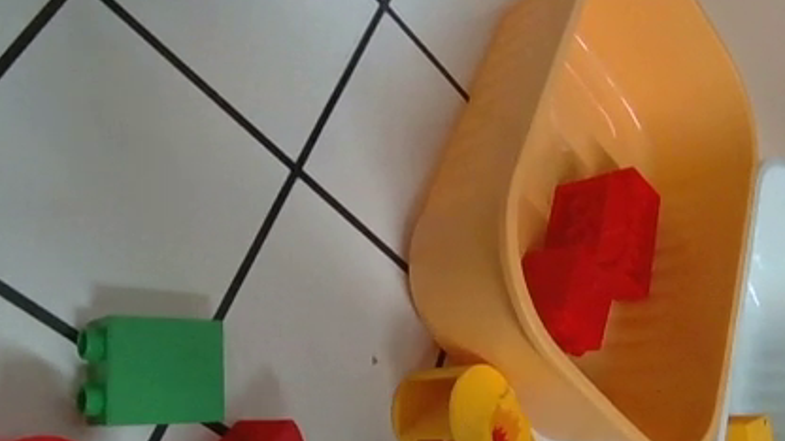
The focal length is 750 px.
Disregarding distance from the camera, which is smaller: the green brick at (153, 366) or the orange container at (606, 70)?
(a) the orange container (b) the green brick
b
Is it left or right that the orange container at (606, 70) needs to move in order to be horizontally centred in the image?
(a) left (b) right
a
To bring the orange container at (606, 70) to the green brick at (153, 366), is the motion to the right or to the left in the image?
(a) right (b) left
b
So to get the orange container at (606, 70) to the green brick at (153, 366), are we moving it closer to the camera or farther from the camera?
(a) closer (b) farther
a
